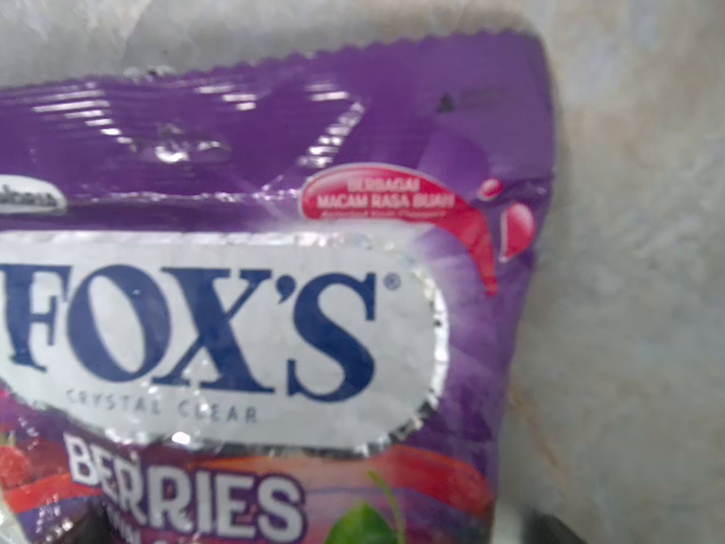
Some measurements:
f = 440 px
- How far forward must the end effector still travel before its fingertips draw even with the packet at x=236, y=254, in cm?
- 0.9 centimeters ahead.
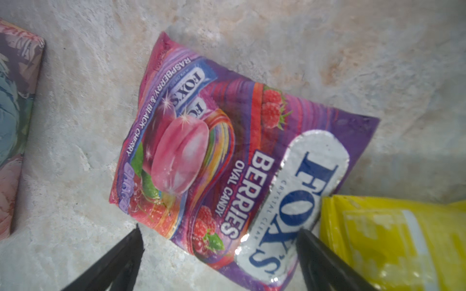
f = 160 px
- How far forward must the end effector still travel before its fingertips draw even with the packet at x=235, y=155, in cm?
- 1.9 centimeters ahead.
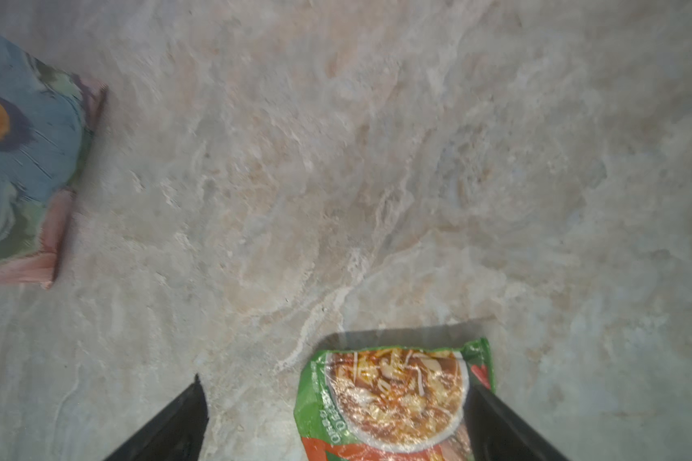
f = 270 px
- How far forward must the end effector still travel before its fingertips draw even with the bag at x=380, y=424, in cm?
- 6.1 centimeters ahead.
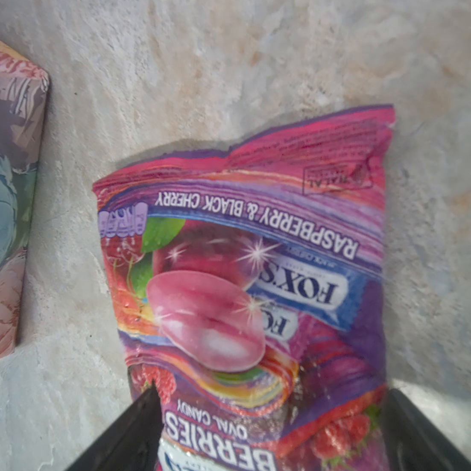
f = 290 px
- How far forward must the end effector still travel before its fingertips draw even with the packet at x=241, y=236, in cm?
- 2.0 centimeters ahead.
